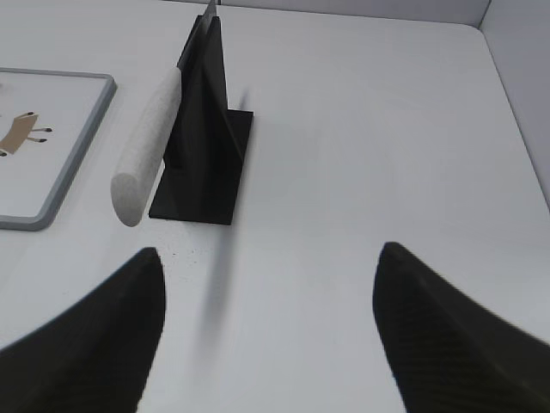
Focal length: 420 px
Prompt: Side of the black knife stand at (201, 154) with respect to the end effector: left or right?
Response: Left.

Prompt: How much approach distance remains between the fingertips and the black knife stand at (201, 154)? Measure in centimeters.
Response: 25.4 cm.

